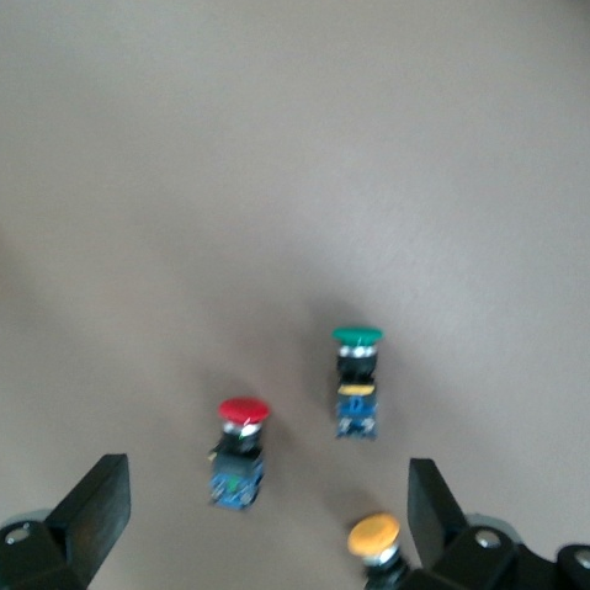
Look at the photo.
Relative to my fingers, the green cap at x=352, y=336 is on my right.
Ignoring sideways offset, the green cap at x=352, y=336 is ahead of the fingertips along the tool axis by 18.2cm.
